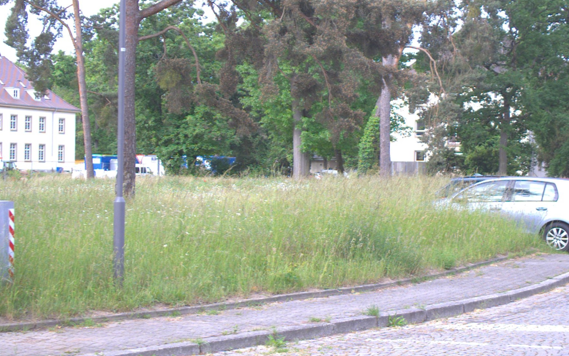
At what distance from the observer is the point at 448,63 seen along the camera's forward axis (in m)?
73.1

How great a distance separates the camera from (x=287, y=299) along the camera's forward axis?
12.3 metres

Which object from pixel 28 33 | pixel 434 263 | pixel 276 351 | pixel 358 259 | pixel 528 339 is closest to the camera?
pixel 276 351

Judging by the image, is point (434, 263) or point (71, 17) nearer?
point (434, 263)

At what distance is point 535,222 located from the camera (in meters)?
21.4

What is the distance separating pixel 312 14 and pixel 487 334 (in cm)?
1559

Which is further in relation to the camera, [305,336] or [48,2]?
[48,2]

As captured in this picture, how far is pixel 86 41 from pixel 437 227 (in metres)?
62.2

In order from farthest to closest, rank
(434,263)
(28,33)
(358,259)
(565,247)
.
(28,33) → (565,247) → (434,263) → (358,259)

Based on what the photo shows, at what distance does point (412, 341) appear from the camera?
10.6 metres

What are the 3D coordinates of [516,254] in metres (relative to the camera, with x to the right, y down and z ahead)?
(3.86, 1.27, 18.51)

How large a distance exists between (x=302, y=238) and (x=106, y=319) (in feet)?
12.4

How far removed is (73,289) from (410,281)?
5089mm

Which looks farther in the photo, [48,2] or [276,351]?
[48,2]

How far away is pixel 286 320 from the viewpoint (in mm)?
11205

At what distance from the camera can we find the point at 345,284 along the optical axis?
13354 millimetres

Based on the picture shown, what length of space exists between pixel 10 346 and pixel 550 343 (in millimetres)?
4868

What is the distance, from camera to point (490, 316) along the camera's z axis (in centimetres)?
1280

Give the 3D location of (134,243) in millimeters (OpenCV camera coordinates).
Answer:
(-1820, 789, 13466)

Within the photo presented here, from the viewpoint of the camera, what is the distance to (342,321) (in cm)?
1113

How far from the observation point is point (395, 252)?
14.9 m

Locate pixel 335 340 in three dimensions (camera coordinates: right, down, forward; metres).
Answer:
(0.49, 1.55, 10.71)

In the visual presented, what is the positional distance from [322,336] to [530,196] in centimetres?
1087
